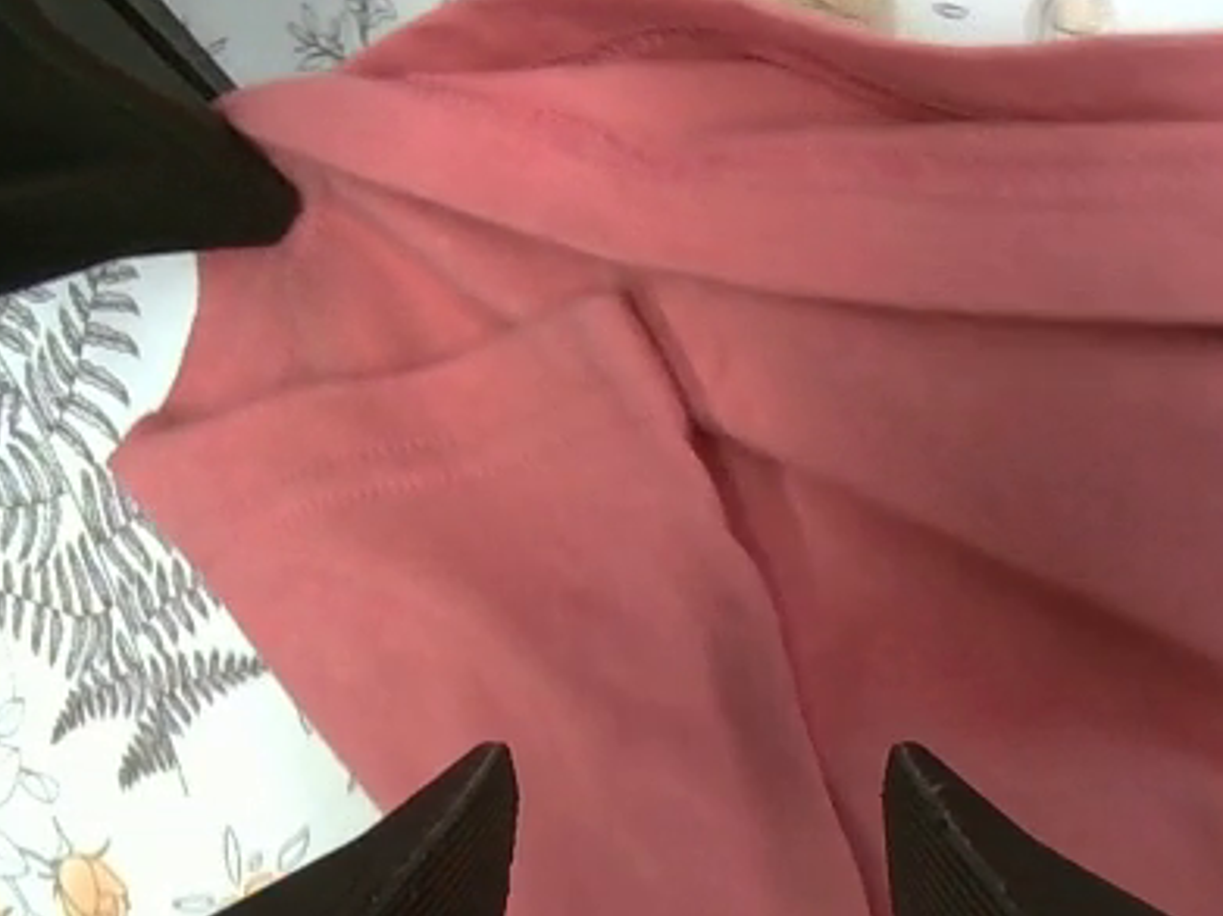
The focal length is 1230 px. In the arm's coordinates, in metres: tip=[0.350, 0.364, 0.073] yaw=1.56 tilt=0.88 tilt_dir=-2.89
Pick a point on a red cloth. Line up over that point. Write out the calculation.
Red cloth: pixel (730, 395)
Spot straight below the gripper: (787, 724)
Error right in the picture ≈ -0.007 m
Error up in the picture ≈ 0.050 m
Picture right, in the arm's axes = (cos(yaw), sin(yaw)) = (cos(1.56), sin(1.56)) = (0.011, 1.000)
Picture up, in the arm's axes = (-sin(yaw), cos(yaw)) = (-1.000, 0.011)
Move = error right × picture right + error up × picture up = -0.007 × (0.011, 1.000) + 0.050 × (-1.000, 0.011) = (-0.050, -0.006) m
Target = tip + move = (0.350, 0.364) + (-0.050, -0.006) = (0.300, 0.358) m
Distance to move = √((-0.050)² + (-0.006)²) = 0.050 m
Lined up before the move (within 0.02 m)? 0.050 ≥ 0.02, so no
